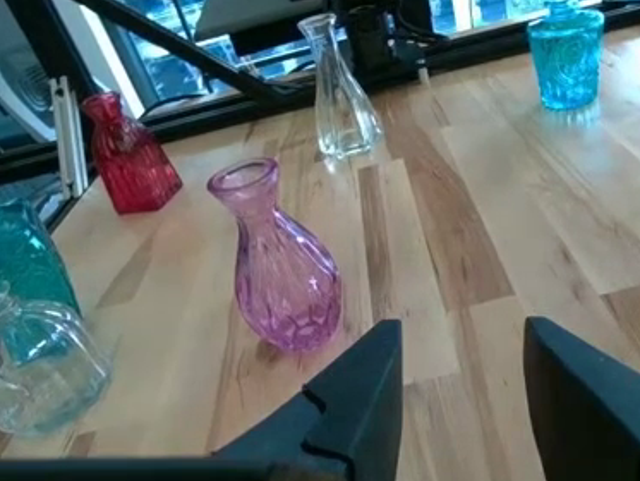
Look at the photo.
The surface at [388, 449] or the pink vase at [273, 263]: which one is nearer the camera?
surface at [388, 449]

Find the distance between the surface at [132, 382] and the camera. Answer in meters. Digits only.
0.368

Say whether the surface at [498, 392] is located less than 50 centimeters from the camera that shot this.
Yep.

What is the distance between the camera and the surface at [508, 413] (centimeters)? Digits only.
25.5

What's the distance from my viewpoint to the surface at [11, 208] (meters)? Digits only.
0.392

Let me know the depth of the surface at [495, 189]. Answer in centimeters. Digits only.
42.8

